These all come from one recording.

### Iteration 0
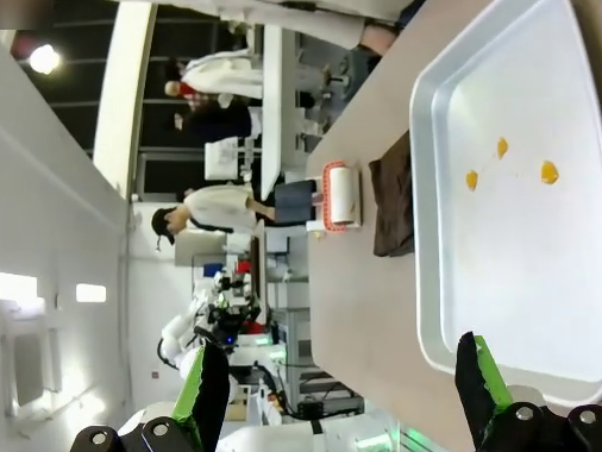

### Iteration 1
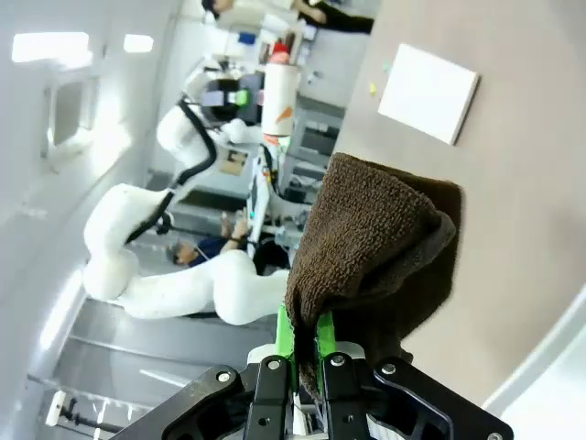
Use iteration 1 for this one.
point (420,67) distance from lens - 1.3 ft

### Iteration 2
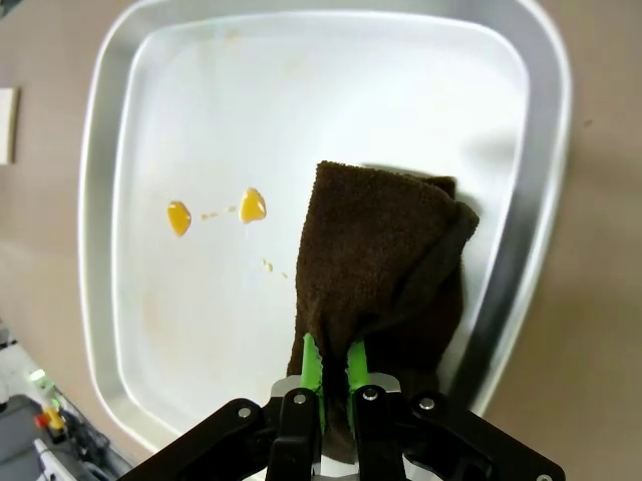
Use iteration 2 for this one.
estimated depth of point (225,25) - 0.6 ft

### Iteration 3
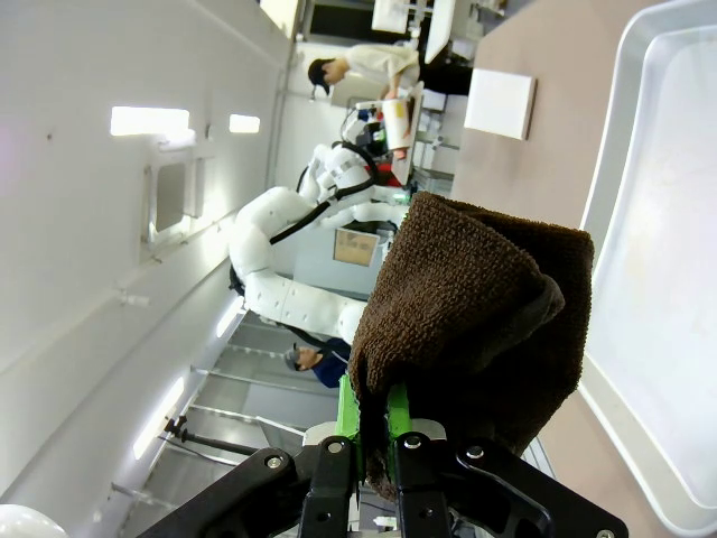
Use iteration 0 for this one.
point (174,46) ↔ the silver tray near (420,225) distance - 18.8 ft
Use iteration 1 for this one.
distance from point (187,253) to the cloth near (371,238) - 10.1 ft
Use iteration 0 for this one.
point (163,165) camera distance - 18.4 ft
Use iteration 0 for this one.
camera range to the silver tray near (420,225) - 1.7 ft
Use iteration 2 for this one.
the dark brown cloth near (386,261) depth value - 0.4 ft
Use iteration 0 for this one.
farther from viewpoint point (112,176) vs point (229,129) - point (112,176)
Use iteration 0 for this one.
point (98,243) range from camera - 14.7 ft
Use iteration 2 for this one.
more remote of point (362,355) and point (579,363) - point (579,363)
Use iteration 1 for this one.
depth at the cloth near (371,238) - 0.4 ft
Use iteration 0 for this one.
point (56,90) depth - 15.8 ft
